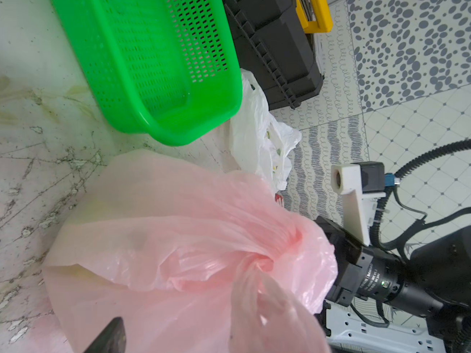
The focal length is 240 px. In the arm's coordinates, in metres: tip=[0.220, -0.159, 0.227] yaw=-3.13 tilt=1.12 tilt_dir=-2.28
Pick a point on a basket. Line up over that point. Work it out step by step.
Basket: pixel (146, 31)
Going straight down, the gripper lands at: (14, 294)
Error right in the image: about 0.103 m
Error up in the image: about 0.350 m
Image right, in the arm's axes = (cos(yaw), sin(yaw)) = (cos(-3.13), sin(-3.13)) = (-1.000, -0.012)
Image up, in the arm's axes = (-sin(yaw), cos(yaw)) = (0.012, -1.000)
Move = error right * image right + error up * image up = 0.103 * (-1.000, -0.012) + 0.350 * (0.012, -1.000) = (-0.099, -0.351) m
Goal = tip + move = (0.220, -0.159) + (-0.099, -0.351) = (0.121, -0.510) m
Length of the move = sqrt((-0.099)^2 + (-0.351)^2) = 0.365 m
Lined up to begin with (within 0.02 m)? 0.365 >= 0.02, so no
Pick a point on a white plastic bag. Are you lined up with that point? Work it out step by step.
White plastic bag: pixel (262, 138)
Going straight down, the gripper lands at: (14, 294)
Error right in the image: about 0.337 m
Error up in the image: about 0.250 m
Image right, in the arm's axes = (cos(yaw), sin(yaw)) = (cos(-3.13), sin(-3.13)) = (-1.000, -0.012)
Image up, in the arm's axes = (-sin(yaw), cos(yaw)) = (0.012, -1.000)
Move = error right * image right + error up * image up = 0.337 * (-1.000, -0.012) + 0.250 * (0.012, -1.000) = (-0.334, -0.254) m
Goal = tip + move = (0.220, -0.159) + (-0.334, -0.254) = (-0.114, -0.413) m
Length of the move = sqrt((-0.334)^2 + (-0.254)^2) = 0.420 m
Lined up (within 0.02 m)? 0.420 >= 0.02, so no
